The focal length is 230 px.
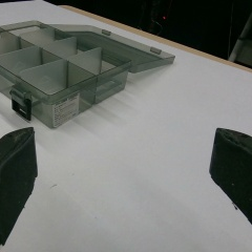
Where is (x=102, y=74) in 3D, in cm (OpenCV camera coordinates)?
(-2.6, -5.6, 24.6)

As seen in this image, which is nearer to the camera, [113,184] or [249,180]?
[249,180]

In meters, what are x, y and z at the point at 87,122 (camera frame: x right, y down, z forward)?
(-0.041, -0.004, 0.242)

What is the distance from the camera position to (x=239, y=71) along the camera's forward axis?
16.05 inches

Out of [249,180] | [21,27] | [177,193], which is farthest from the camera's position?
[21,27]

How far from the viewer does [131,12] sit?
169.6 centimetres

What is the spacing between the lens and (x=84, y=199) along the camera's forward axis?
17.1cm

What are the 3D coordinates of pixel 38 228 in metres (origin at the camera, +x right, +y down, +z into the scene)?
(-0.059, 0.069, 0.148)

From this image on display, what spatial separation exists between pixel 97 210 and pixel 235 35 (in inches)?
68.99

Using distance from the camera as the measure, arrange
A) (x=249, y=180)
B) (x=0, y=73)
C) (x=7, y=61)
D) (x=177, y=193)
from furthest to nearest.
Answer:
1. (x=7, y=61)
2. (x=0, y=73)
3. (x=177, y=193)
4. (x=249, y=180)

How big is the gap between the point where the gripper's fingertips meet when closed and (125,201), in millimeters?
81

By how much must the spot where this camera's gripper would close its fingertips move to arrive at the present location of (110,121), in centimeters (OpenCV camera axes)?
(-1.5, -1.2, 13.7)

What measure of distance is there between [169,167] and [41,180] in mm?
112

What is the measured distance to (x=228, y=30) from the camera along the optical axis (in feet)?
5.313

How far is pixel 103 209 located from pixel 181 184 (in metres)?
0.071

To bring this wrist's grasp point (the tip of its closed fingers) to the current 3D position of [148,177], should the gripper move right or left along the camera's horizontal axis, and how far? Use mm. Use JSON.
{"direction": "right", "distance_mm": 21}

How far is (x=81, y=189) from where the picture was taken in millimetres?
177

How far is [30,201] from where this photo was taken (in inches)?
6.36

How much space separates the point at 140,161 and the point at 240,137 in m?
0.130

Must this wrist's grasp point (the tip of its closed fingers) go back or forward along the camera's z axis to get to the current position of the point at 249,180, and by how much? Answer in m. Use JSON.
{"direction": "back", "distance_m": 0.035}

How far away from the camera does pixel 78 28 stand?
468 mm

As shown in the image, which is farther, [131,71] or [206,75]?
[206,75]

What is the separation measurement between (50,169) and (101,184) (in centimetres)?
4.4

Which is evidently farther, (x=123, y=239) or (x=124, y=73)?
(x=124, y=73)

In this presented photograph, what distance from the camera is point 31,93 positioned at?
20.8 cm

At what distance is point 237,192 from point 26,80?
0.691ft

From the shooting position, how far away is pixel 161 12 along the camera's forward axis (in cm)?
182.3
